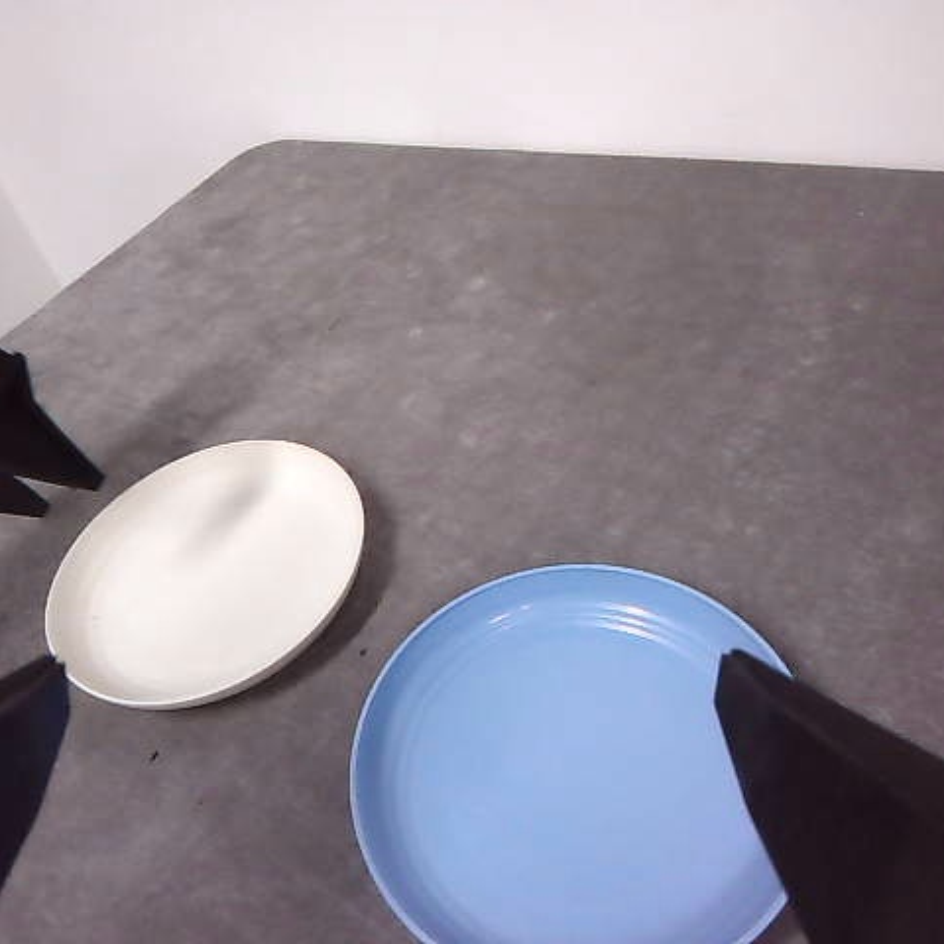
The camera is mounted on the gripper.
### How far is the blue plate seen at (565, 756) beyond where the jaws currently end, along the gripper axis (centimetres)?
22.6 centimetres

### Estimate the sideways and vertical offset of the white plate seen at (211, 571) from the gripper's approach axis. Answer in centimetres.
left: 11.3 centimetres, down: 18.9 centimetres

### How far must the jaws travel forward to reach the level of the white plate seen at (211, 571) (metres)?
0.391 metres

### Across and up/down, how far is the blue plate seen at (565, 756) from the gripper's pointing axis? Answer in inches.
right: 3.1 inches, down: 7.8 inches

